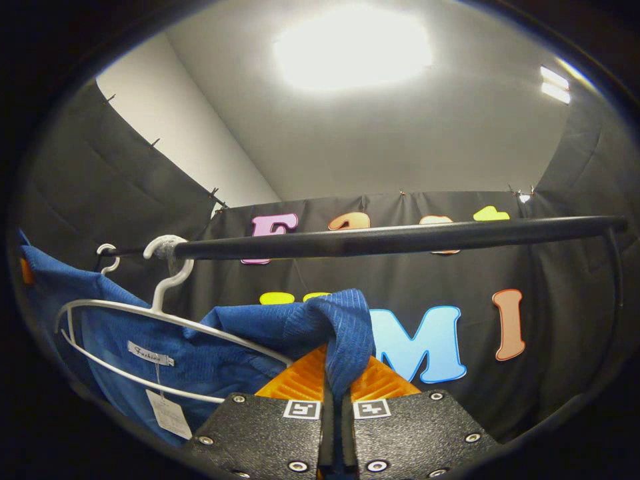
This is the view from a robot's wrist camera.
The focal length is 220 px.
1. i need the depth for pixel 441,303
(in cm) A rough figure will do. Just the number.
58
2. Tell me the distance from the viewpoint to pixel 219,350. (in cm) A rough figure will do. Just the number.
16
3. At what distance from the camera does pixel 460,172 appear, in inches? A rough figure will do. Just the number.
79
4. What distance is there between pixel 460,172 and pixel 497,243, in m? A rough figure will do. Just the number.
2.63
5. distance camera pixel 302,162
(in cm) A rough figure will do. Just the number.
234
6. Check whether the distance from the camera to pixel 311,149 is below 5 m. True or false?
True
